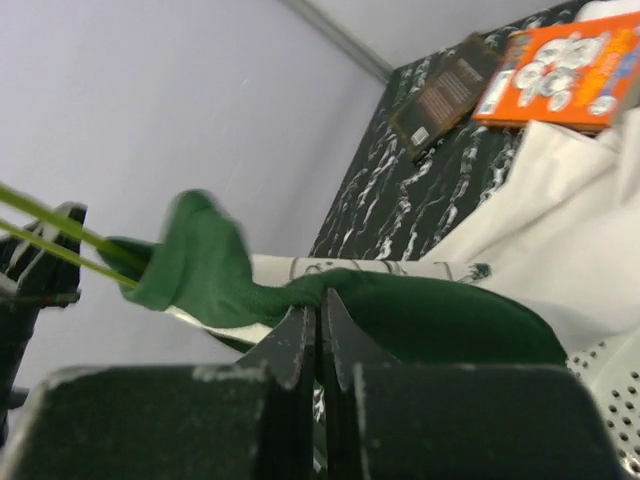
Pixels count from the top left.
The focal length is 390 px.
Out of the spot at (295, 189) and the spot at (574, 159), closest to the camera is the spot at (574, 159).
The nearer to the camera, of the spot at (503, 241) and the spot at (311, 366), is the spot at (311, 366).
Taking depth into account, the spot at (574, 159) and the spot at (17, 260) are 556 mm apart.
